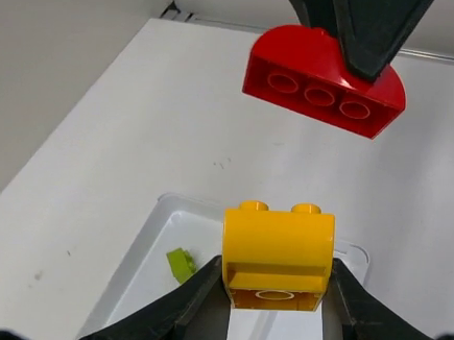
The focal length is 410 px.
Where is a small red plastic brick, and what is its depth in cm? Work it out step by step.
Pixel: (295, 70)
Edges: (251, 49), (405, 105)
Apparent size = √((405 - 251)² + (105 - 49)²) = 164 px
Real size ≈ 6.4 cm
Distance from the camera = focal length · real size / apparent size = 410 · 6.4 / 164 = 16.0 cm
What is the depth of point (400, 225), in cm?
50.6
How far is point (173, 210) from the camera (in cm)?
53.4
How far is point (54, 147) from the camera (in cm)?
62.5
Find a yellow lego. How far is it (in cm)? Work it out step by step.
Pixel: (278, 252)
Edges: (223, 253), (332, 258)
Apparent size = √((332 - 223)² + (258 - 253)²) = 109 px
Real size ≈ 3.1 cm
Distance from the camera = focal length · real size / apparent size = 410 · 3.1 / 109 = 11.7 cm
